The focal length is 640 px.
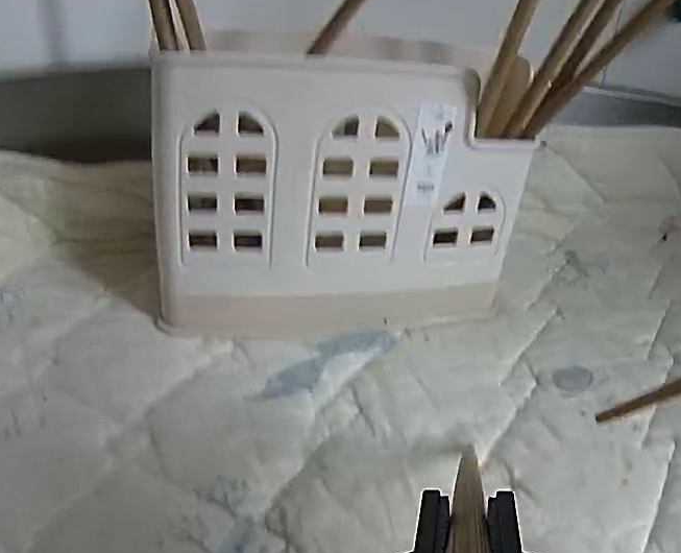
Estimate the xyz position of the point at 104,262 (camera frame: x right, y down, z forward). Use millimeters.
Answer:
(-146, -11, 378)

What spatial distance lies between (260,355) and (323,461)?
0.08 metres

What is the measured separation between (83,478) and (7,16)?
281mm

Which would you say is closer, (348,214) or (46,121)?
(348,214)

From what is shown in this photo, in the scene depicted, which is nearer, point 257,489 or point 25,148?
point 257,489

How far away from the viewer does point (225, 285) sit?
31.6 cm

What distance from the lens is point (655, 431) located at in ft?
0.92

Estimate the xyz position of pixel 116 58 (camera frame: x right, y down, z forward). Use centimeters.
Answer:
(-14.5, -13.7, 37.4)

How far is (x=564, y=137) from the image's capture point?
0.43 meters

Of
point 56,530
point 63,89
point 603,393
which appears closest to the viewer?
point 56,530

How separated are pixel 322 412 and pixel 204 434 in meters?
0.05

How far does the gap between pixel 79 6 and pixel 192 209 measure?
0.17 metres

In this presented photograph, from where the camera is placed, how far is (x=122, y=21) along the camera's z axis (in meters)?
0.36

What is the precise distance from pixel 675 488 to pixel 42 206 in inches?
14.92

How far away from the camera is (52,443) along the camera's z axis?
0.823 ft

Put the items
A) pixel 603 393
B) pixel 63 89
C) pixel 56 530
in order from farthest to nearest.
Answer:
1. pixel 63 89
2. pixel 603 393
3. pixel 56 530

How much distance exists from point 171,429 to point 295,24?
0.853 feet

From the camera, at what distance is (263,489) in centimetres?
24.1

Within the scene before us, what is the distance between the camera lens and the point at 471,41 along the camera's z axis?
1.383 ft

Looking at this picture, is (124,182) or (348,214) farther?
(124,182)

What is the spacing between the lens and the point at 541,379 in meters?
0.31

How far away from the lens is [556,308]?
37.7cm

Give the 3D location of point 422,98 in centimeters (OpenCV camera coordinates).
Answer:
(3.5, -8.0, 28.1)
